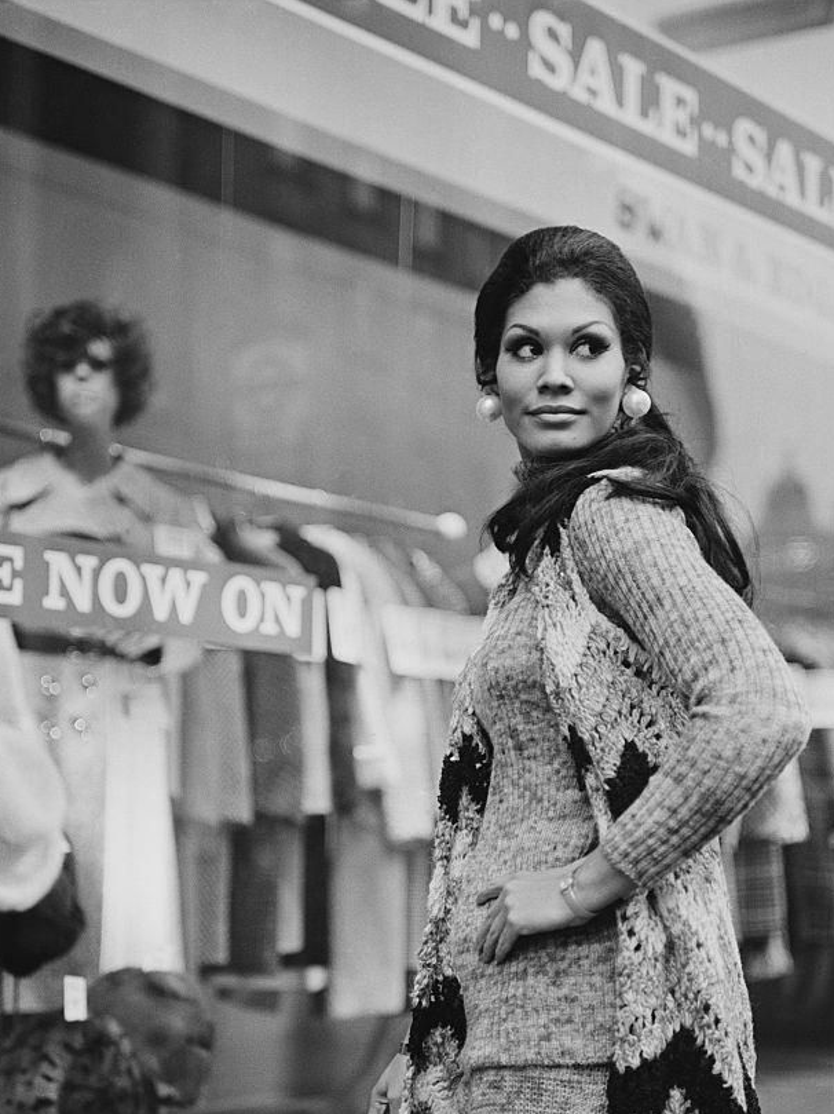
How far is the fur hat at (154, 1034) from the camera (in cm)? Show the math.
Opposite edges: (101, 975), (198, 1102)
True size ≈ 35.8 cm
Size in pixels = √((198 - 101)² + (1102 - 975)²) = 160 px
Focal length ≈ 1860 px
Distance from the camera = focal length × true size / size in pixels = 1860 × 35.8 / 160 = 416.2 cm
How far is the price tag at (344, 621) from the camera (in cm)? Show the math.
Opposite edges: (343, 588), (348, 664)
True size ≈ 20.0 cm
Size in pixels = √((348 - 343)² + (664 - 588)²) = 76 px
Distance from the camera = focal length × true size / size in pixels = 1860 × 20.0 / 76 = 489.5 cm
